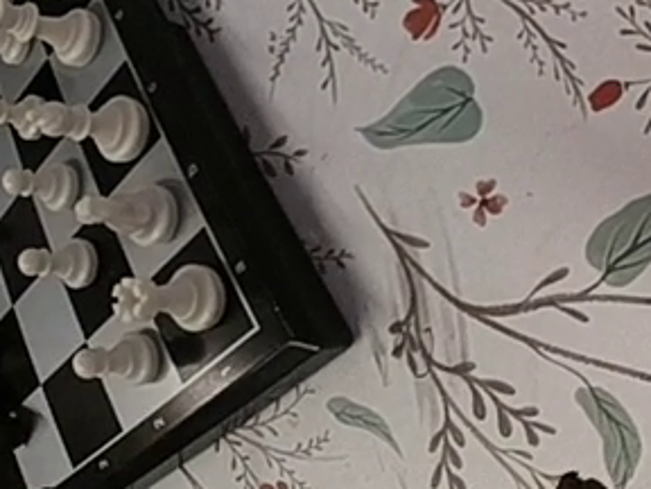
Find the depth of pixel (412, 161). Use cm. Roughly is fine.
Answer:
19 cm or so.
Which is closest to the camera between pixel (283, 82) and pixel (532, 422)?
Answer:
Closer: pixel (532, 422)
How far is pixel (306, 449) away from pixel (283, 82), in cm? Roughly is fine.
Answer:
10 cm or so.
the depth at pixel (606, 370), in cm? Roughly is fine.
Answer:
Looks like 16 cm.
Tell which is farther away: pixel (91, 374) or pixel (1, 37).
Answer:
Pixel (1, 37), by depth.
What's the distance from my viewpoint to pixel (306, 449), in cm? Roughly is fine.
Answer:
Roughly 21 cm from the viewpoint.
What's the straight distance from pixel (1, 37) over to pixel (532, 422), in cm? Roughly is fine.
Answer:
They're about 22 cm apart.
